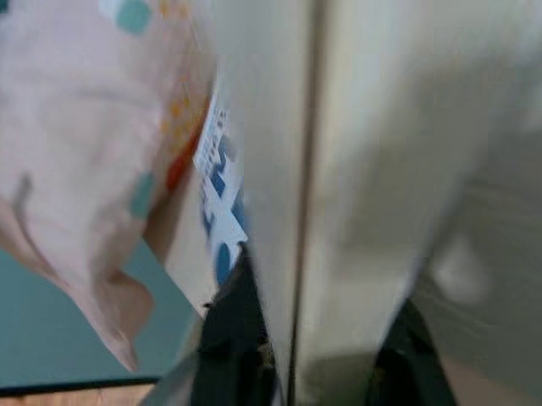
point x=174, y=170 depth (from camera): 27.9cm
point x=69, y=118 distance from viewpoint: 22.4cm
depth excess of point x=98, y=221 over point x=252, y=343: 17.9cm
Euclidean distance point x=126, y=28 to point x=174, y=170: 10.6cm
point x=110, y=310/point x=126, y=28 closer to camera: point x=126, y=28
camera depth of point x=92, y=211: 23.8cm
